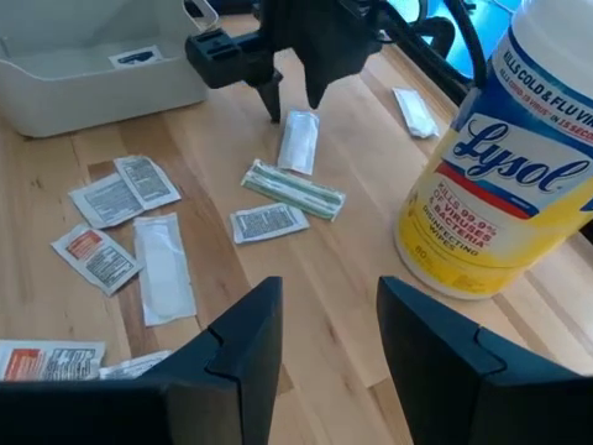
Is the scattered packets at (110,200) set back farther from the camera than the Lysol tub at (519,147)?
Yes
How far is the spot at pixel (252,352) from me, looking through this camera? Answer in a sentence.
The camera's distance to the spot at pixel (252,352) comes out to 6.7cm.
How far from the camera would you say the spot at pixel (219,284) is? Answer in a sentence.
The spot at pixel (219,284) is at a depth of 29.0cm.
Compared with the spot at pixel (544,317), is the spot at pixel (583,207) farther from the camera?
No
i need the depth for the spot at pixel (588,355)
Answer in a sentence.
In camera coordinates, the spot at pixel (588,355) has a depth of 30.6cm.
